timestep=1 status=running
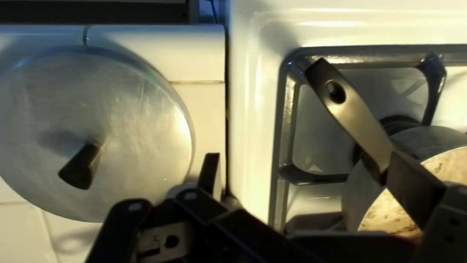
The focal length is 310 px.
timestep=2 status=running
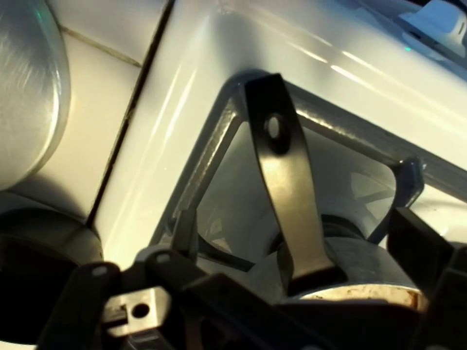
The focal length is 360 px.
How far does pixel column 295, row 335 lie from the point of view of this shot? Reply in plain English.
Seen from the camera, pixel column 295, row 335 lies at a depth of 2.9 inches.
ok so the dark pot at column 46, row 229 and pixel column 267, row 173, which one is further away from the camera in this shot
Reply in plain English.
Ranking the dark pot at column 46, row 229 and pixel column 267, row 173 by depth, the farther comes out as the dark pot at column 46, row 229.
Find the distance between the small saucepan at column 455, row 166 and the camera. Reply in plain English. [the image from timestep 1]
The small saucepan at column 455, row 166 has a depth from the camera of 11.1 inches.
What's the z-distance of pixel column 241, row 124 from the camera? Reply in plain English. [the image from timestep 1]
The distance from the camera to pixel column 241, row 124 is 11.1 inches.
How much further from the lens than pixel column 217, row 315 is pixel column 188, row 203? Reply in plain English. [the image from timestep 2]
Pixel column 188, row 203 sits deeper in the scene than pixel column 217, row 315, by 6.3 inches.
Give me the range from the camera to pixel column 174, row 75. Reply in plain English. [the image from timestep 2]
Along the camera's viewing axis, pixel column 174, row 75 is 8.1 inches out.
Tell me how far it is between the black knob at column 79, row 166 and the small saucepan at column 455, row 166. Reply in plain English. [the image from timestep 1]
The black knob at column 79, row 166 and the small saucepan at column 455, row 166 sit about 12.5 inches from each other.
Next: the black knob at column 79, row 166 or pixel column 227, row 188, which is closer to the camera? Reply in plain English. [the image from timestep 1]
In the depth comparison of the black knob at column 79, row 166 and pixel column 227, row 188, the closer one is the black knob at column 79, row 166.
